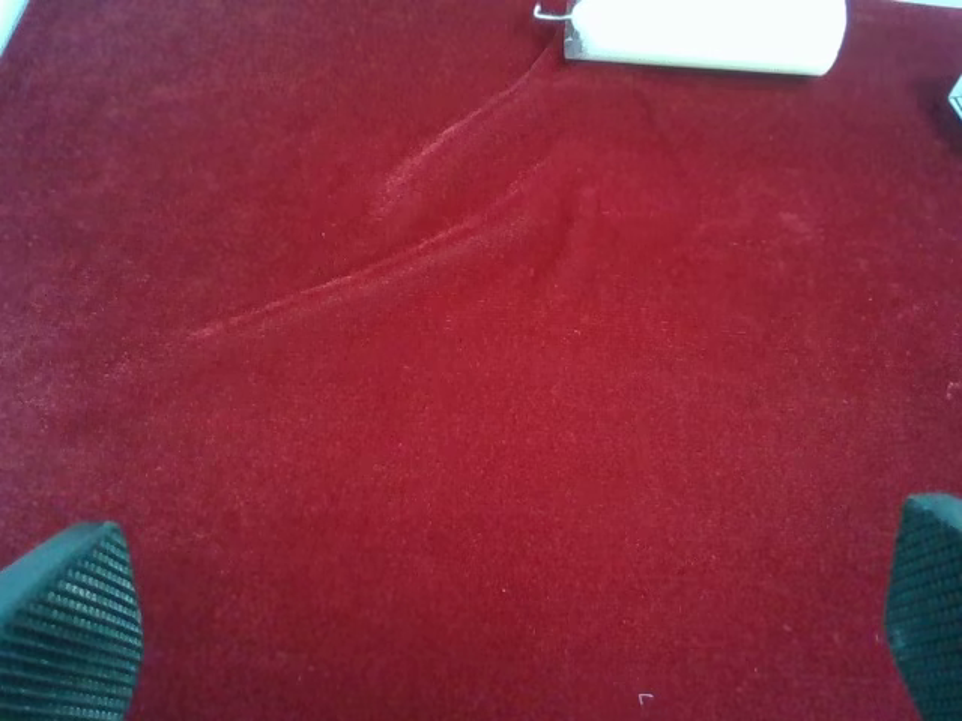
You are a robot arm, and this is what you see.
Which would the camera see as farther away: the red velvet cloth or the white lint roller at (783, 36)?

The white lint roller.

